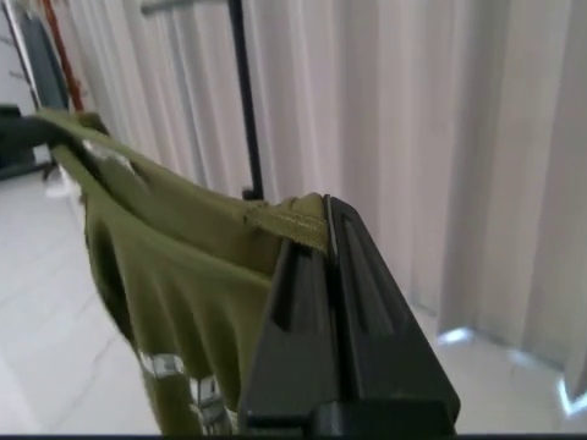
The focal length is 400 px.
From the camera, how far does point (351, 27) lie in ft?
4.21

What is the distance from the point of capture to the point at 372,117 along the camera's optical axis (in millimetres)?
1387

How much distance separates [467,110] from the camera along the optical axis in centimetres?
111.2

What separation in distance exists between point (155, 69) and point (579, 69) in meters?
1.86

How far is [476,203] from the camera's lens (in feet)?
3.98

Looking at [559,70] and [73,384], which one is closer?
[559,70]

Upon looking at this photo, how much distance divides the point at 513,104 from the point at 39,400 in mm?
1734

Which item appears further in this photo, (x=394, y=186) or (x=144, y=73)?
(x=144, y=73)

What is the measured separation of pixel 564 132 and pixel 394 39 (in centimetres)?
54.7

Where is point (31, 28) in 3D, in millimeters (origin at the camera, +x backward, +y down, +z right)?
(-2638, -1299, -1782)

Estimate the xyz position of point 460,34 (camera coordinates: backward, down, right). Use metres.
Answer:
(-1.051, -0.490, 0.440)

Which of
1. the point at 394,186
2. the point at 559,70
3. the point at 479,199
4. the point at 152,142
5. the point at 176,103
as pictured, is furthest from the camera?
the point at 152,142

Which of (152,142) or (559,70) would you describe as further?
(152,142)

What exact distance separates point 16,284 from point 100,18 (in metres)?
1.58

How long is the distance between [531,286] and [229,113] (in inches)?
55.08

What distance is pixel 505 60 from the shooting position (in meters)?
1.03

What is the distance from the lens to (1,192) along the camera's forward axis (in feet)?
11.77

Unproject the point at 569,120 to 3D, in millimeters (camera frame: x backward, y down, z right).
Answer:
(-973, -244, 673)

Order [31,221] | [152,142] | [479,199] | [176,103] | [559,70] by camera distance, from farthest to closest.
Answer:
[31,221], [152,142], [176,103], [479,199], [559,70]

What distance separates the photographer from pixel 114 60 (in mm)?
2389

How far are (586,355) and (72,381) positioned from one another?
5.279ft

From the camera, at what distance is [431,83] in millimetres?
1183

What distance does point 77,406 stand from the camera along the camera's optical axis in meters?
1.28
